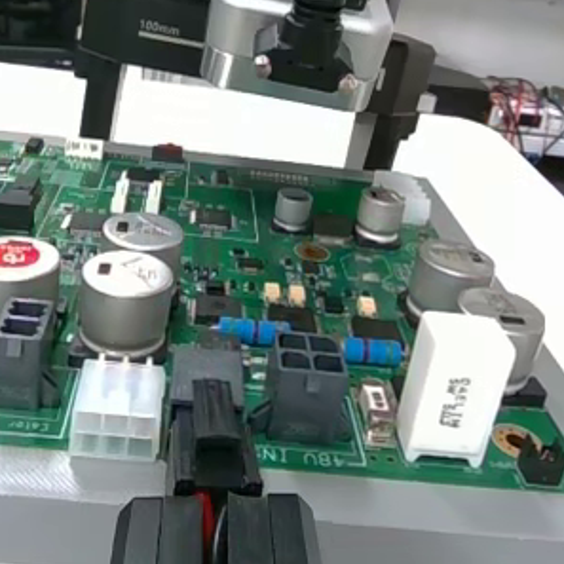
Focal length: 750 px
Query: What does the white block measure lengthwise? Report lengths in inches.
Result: about 1.0 inches
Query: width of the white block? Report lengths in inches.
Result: about 0.6 inches
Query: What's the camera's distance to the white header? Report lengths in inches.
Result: about 4.8 inches
